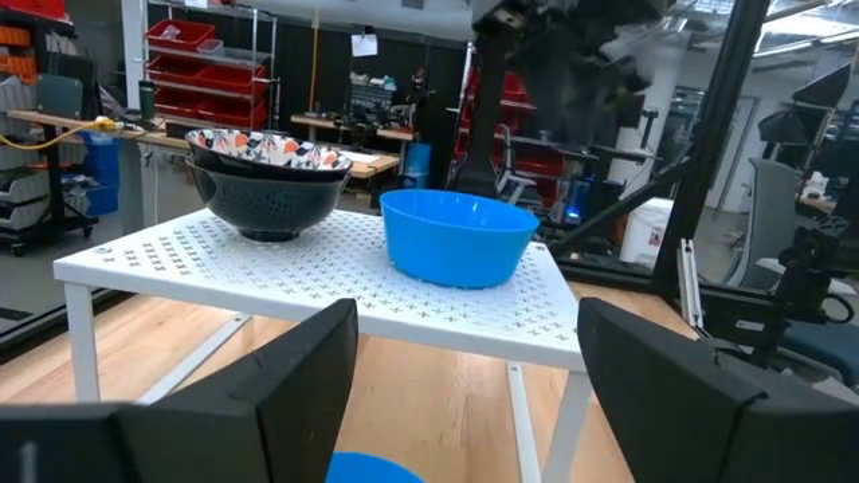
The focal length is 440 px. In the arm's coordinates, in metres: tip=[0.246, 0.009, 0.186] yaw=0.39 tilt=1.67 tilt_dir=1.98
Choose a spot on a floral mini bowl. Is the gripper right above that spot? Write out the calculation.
Floral mini bowl: at (266, 171)
Going straight down, the gripper lands: below the picture
Error right in the picture ≈ -0.120 m
Error up in the picture ≈ 0.181 m
Picture right, in the arm's axes = (cos(yaw), sin(yaw)) = (cos(0.39), sin(0.39)) = (0.925, 0.380)
Picture up, in the arm's axes = (-sin(yaw), cos(yaw)) = (-0.380, 0.925)
Move = error right × picture right + error up × picture up = -0.120 × (0.925, 0.380) + 0.181 × (-0.380, 0.925) = (-0.180, 0.122) m
Target = tip + move = (0.246, 0.009) + (-0.180, 0.122) = (0.066, 0.131) m
Distance to move = √((-0.180)² + 0.122²) = 0.217 m
Lined up (within 0.02 m)? 0.217 ≥ 0.02, so no
